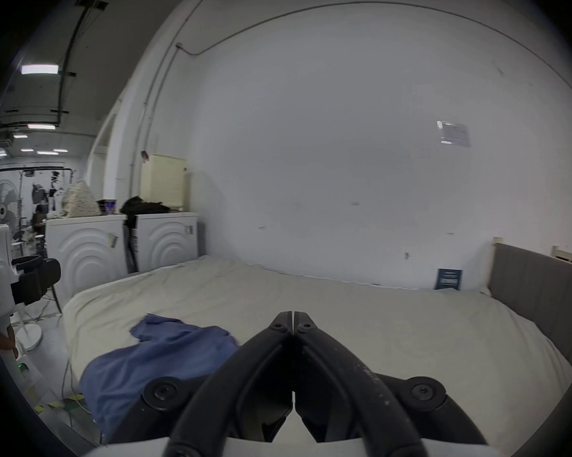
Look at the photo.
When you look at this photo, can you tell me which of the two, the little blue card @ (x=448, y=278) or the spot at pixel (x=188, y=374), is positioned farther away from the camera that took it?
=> little blue card @ (x=448, y=278)
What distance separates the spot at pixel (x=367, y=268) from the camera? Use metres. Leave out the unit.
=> 1.039
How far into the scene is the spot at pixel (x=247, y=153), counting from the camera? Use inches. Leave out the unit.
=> 53.7
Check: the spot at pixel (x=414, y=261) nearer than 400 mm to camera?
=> No.
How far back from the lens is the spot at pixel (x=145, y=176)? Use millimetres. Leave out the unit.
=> 1278
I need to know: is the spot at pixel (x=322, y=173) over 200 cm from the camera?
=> No.
